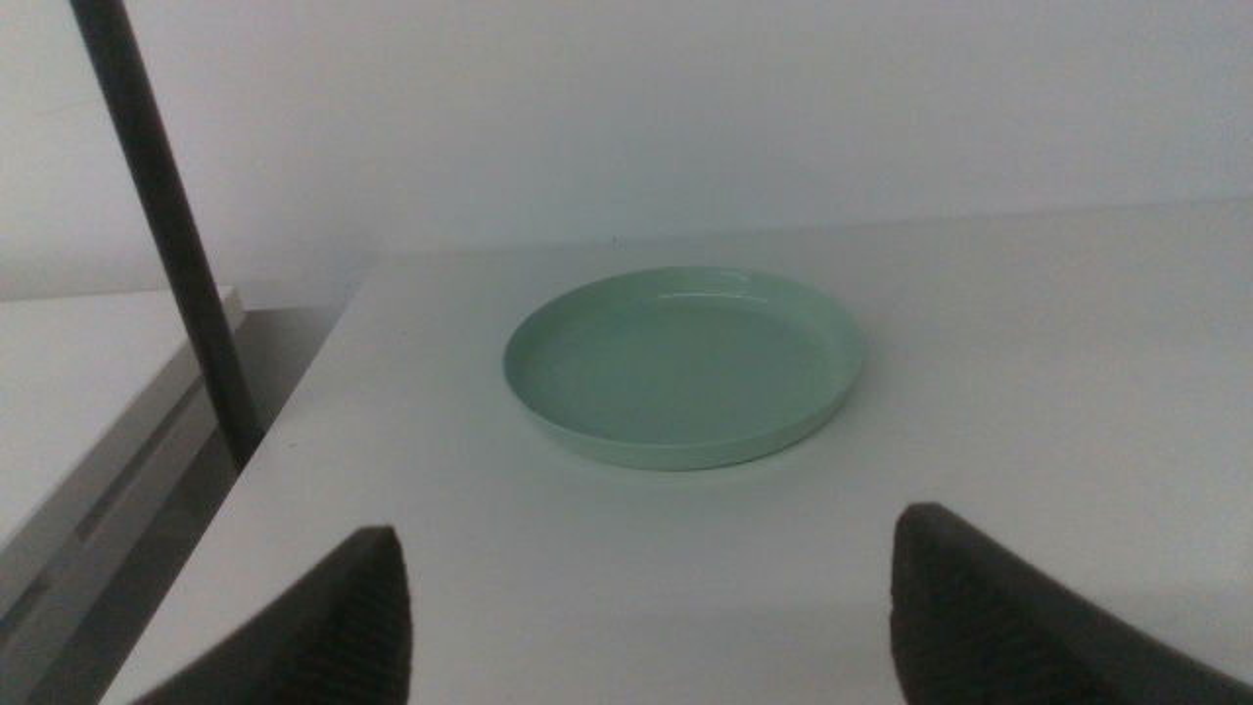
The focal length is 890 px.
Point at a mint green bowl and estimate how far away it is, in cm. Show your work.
Location: (680, 365)
Edges: (506, 368), (858, 368)
Size in pixels = 858 - 506 = 352 px
Real size ~ 18.5 cm
Distance = focal length * real size / size in pixels = 890 * 18.5 / 352 = 46.8 cm
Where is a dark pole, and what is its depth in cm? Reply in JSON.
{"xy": [210, 326], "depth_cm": 42.5}
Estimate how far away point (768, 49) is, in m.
0.581
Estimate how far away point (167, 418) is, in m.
0.526
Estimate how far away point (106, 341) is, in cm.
56.7
